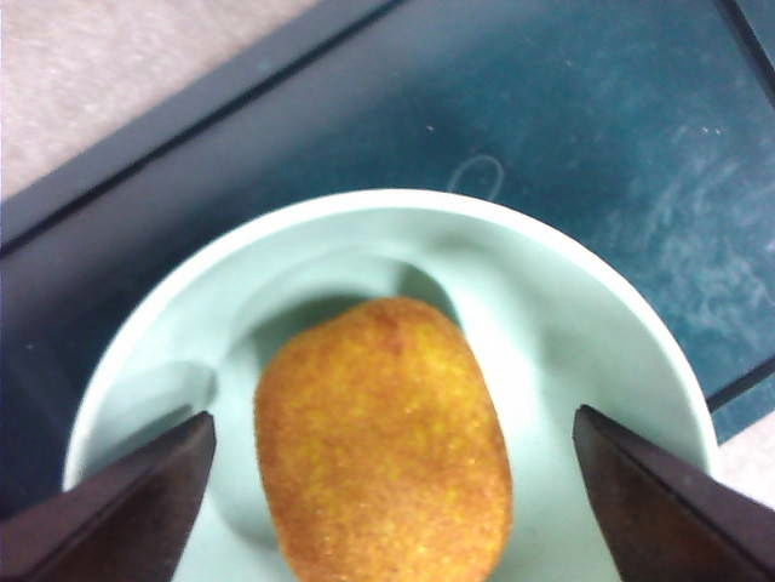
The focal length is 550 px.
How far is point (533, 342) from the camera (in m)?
0.14
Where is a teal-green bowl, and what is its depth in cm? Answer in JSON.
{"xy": [581, 329], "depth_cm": 12.4}
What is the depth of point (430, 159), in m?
0.16
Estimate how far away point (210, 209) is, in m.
0.16
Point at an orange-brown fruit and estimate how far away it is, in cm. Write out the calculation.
Pixel: (382, 450)
Opposite edges: (257, 439), (503, 439)
Span in pixels = 503 − 257 = 246 px
True span ≈ 5.3 cm
Depth = focal length × true span ÷ span in pixels = 550 × 5.3 ÷ 246 = 11.8 cm
